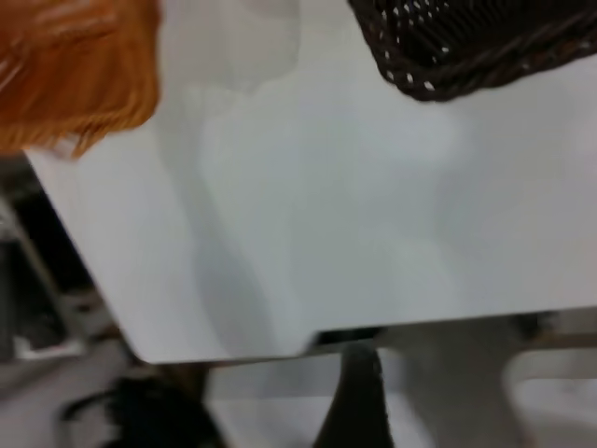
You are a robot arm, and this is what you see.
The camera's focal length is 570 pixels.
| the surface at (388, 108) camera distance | 36 centimetres |
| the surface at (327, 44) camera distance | 37 centimetres |
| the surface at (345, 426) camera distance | 9 centimetres |
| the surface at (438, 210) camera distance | 36 centimetres |
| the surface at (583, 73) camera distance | 27 centimetres |
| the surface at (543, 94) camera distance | 29 centimetres |
